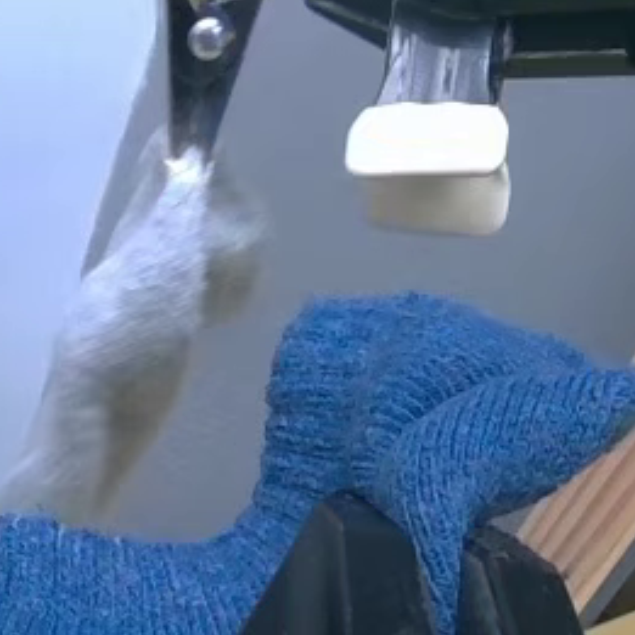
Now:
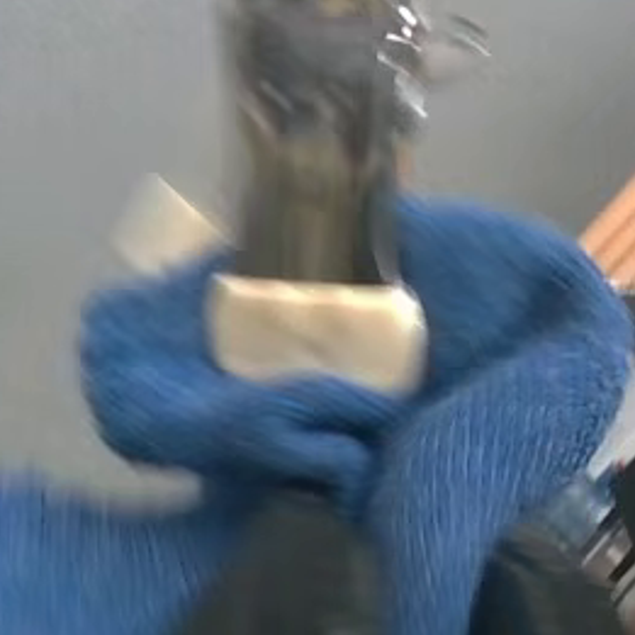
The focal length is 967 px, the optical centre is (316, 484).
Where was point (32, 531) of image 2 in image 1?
moved
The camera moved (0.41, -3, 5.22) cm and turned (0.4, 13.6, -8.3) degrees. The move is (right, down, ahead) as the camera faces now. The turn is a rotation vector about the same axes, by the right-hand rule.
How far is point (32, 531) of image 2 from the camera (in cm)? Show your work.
Match in image 1: it moved, so can't triangulate
Depth by eye ≈ 10.1 cm
